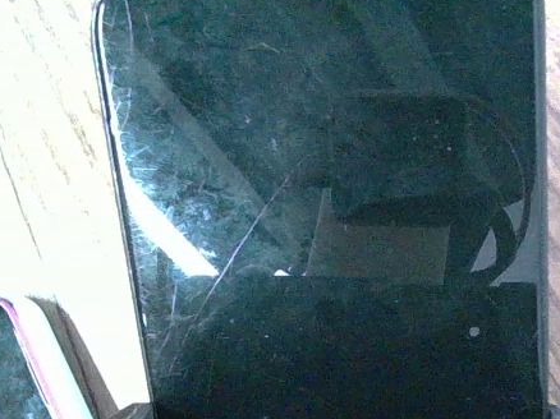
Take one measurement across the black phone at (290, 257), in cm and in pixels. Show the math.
Real size ≈ 6.8 cm
Edge pixels: (129, 259), (544, 254)
Apparent size = √((544 - 129)² + (259 - 254)²) = 415 px
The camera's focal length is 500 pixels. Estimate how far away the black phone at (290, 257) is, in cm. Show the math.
Distance = focal length · real size / apparent size = 500 · 6.8 / 415 = 8.2 cm
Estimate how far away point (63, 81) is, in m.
0.184
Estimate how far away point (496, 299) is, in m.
0.080
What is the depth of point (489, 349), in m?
0.082
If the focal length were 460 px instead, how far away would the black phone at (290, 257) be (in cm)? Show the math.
Distance = focal length · real size / apparent size = 460 · 6.8 / 415 = 7.5 cm
